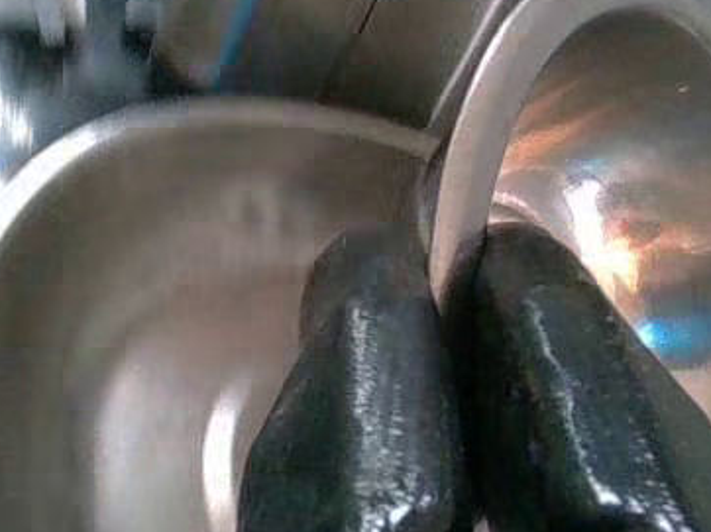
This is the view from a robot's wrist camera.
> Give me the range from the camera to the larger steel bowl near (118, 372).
About 15 centimeters.
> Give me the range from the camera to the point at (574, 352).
About 7 centimeters.
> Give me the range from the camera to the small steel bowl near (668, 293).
About 17 centimeters.
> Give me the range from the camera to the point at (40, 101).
About 21 centimeters.
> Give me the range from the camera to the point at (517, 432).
About 7 centimeters.
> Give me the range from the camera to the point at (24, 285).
About 13 centimeters.
